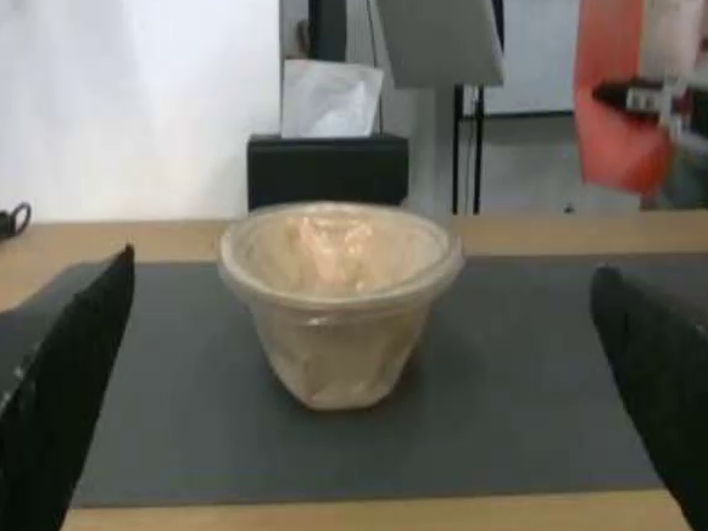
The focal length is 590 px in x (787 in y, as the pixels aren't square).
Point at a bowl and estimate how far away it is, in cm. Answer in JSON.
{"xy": [362, 324], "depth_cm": 30.6}
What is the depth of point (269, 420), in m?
0.351
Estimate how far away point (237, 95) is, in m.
0.876
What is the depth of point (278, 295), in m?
0.303
